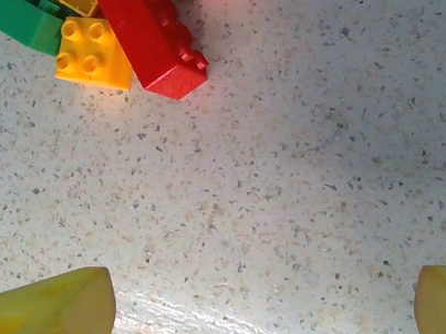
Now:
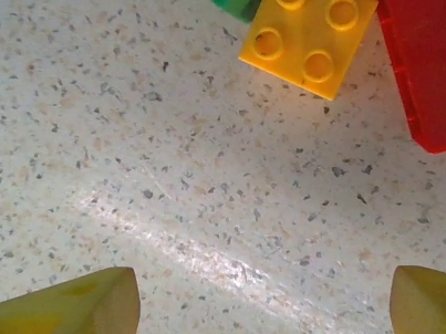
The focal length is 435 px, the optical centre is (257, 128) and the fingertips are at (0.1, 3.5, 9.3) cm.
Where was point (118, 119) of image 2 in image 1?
[12, 147]
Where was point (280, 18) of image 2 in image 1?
[70, 46]
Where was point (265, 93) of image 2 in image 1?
[91, 101]
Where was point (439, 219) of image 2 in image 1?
[207, 146]
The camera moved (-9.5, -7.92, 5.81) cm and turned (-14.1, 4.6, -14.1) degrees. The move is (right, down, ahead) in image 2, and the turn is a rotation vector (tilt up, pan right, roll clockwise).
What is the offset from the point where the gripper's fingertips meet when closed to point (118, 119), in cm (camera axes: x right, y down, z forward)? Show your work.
Same point in image 1: (12, 147)
Lens distortion: small
Without the rotation = (12, 147) rotated by (14.1, -4.6, 14.1) degrees = (-30, -33)
Parallax in y = -33 - 119 = -152 px
Pixels from centre = -33 - 128 = -161 px
Depth = (focal length * move down - pixels from centre * move ahead) / parallax = (435 * (-7.92) - (-161) * 5.81) / (-152) = (-3445.2 - (-935.41)) / (-152) = -2509.79 / (-152) = 16.5 cm
Right of the camera = (x - centre x) * depth / focal length = (118 - 257) * 16.5 / 435 = -5.3 cm
Down from the camera = (y - centre y) * depth / focal length = (119 - 128) * 16.5 / 435 = -0.3 cm
Offset = (right, down, depth) - fingertips = (-5.3, -0.3, 16.5) - (0.1, 3.5, 9.3) = (-5.4, -3.8, 7.2) cm
Between the fingers? no
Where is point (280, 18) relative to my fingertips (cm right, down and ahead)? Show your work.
Same point in image 1: (70, 46)
Lens distortion: small
Without the rotation = (70, 46) rotated by (14.1, -4.6, 14.1) degrees = (50, -134)
Parallax in x = 50 - 280 = -230 px
Pixels from centre = 50 - 257 = -207 px
Depth = (focal length * move right - pixels from centre * move ahead) / parallax = (435 * (-9.5) - (-207) * 5.81) / (-230) = (-4132.5 - (-1202.67)) / (-230) = -2929.83 / (-230) = 12.7 cm
Right of the camera = (x - centre x) * depth / focal length = (280 - 257) * 12.7 / 435 = 0.7 cm
Down from the camera = (y - centre y) * depth / focal length = (18 - 128) * 12.7 / 435 = -3.2 cm
Offset = (right, down, depth) - fingertips = (0.7, -3.2, 12.7) - (0.1, 3.5, 9.3) = (0.6, -6.7, 3.4) cm
Between the fingers? no
